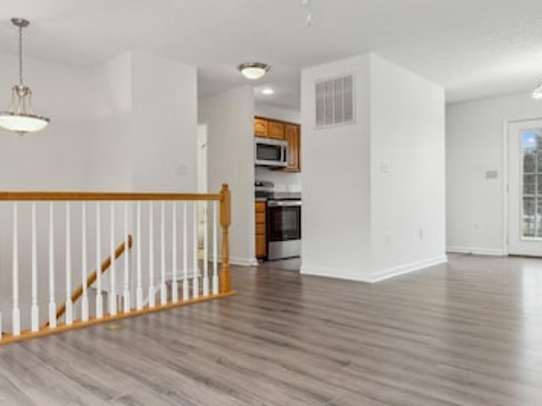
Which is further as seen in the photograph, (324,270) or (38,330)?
(324,270)

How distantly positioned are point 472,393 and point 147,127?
152 inches

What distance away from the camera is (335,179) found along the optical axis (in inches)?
202

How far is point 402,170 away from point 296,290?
6.78 feet

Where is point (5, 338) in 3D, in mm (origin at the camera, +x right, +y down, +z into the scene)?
(-1719, 870, 2926)

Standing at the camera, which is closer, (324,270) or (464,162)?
(324,270)

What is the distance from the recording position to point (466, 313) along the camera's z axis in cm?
361

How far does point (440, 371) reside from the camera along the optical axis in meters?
2.43

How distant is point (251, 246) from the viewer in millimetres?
6293

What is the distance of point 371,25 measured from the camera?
4006mm

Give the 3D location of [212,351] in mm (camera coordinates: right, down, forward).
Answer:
(-349, 888, 2731)

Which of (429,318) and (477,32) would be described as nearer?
(429,318)

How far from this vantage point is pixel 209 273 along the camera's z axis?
560cm

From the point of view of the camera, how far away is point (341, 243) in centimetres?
512

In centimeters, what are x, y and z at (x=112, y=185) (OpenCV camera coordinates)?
(-173, -20, 492)

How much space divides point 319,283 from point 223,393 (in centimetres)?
280

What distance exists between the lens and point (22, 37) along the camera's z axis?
4.22m

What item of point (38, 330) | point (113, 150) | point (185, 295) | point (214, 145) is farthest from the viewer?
point (214, 145)

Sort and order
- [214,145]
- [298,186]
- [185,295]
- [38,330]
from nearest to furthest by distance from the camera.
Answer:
[38,330]
[185,295]
[214,145]
[298,186]

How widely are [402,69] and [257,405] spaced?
14.8 ft

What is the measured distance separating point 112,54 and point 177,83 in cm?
75

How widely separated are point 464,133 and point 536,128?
3.34 feet

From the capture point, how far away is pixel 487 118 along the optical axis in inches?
282
